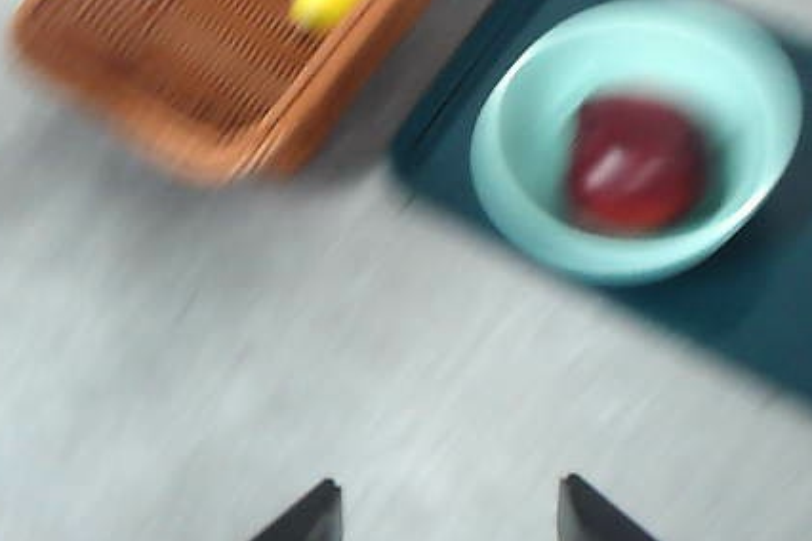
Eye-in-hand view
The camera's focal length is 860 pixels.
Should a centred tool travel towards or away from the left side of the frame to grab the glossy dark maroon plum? away from
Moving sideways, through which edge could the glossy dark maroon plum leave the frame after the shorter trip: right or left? right
